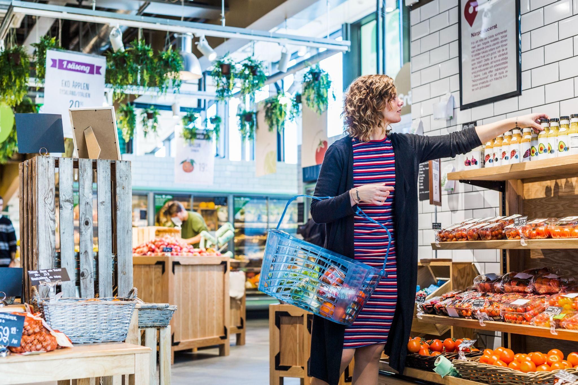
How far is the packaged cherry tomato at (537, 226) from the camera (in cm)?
281.6
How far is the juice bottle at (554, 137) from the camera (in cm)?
288.9
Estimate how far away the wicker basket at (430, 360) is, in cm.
299.8
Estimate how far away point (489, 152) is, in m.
3.25
